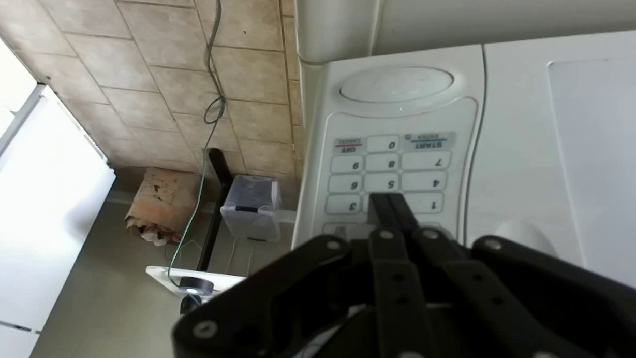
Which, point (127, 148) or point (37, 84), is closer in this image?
point (37, 84)

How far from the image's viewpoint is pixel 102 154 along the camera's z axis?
2.368 m

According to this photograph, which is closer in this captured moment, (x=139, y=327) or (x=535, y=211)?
(x=535, y=211)

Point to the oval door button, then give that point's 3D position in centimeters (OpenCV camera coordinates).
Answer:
(396,84), at (4.5, -5.5, 22.2)

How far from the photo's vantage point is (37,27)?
5.148ft

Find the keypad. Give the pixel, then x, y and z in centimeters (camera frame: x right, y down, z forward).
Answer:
(381, 183), at (3.2, 0.2, 19.4)

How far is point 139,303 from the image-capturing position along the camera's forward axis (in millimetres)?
2385

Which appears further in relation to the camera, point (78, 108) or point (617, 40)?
point (78, 108)

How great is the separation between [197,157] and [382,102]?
220.5cm

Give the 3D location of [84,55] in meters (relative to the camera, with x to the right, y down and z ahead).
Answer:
(-1.036, -0.548, 1.677)

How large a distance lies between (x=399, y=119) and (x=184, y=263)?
8.127 ft

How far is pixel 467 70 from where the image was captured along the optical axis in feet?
0.706

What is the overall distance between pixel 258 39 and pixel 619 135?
4.707 feet

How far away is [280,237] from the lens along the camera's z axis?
252.8 centimetres

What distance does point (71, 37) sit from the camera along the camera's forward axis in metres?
1.594

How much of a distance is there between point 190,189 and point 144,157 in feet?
1.129

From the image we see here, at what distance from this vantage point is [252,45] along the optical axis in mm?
1498

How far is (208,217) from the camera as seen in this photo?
255.4 cm

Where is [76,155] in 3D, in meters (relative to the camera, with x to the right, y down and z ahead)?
(-1.357, -0.134, 2.125)
